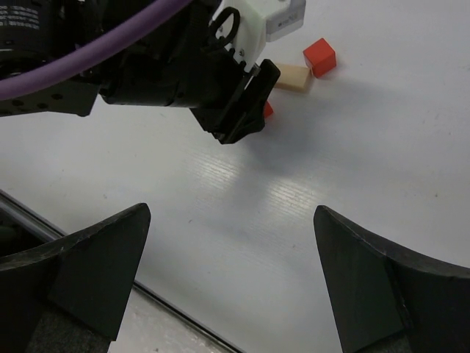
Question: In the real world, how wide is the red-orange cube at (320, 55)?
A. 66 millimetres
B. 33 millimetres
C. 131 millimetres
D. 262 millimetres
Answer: B

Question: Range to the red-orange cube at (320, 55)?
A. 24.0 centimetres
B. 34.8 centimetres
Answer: B

